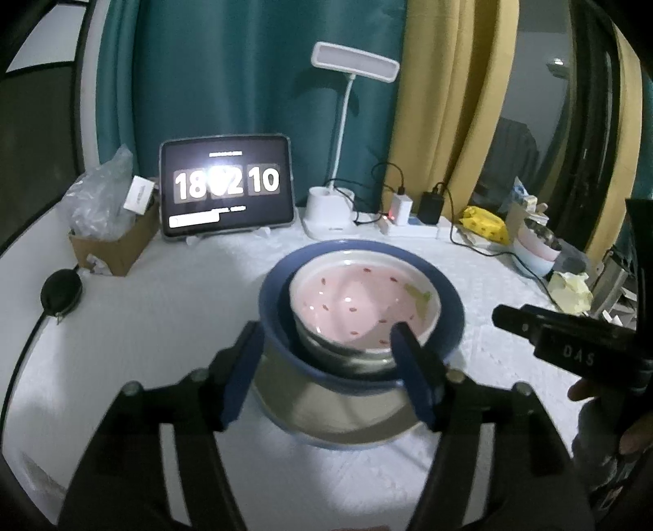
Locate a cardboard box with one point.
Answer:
(114, 244)

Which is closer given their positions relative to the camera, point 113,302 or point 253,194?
point 113,302

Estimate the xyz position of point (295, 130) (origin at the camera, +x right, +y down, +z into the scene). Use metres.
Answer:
(-0.056, -0.254, 0.430)

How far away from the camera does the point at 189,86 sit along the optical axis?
0.331 metres

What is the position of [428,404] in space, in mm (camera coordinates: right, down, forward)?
(34, 47, 68)

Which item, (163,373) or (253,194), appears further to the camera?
(253,194)

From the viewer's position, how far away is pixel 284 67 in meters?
0.356

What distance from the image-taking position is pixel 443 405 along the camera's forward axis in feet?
0.218

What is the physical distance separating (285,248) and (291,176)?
14.5 cm

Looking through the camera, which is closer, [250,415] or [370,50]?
[250,415]

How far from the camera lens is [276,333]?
0.552ft

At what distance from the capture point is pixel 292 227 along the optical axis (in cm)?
47.5

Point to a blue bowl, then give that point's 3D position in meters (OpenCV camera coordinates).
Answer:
(449, 303), at (0.105, 0.034, 0.192)

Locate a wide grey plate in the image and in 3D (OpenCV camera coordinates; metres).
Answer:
(338, 425), at (0.012, 0.141, 0.185)

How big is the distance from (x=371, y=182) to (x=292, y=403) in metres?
0.494

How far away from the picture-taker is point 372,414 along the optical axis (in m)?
0.198

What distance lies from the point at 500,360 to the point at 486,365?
0.029 m

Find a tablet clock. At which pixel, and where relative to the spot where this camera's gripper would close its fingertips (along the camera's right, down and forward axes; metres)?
(227, 185), offset (-0.169, -0.170, 0.269)

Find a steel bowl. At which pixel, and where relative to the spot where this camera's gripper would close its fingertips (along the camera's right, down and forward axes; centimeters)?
[338, 355], offset (0.9, 2.6, 2.7)

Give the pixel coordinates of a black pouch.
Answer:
(61, 292)

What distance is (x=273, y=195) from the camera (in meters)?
0.439

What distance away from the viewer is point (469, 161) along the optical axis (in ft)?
1.529

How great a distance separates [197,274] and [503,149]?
3.933 feet
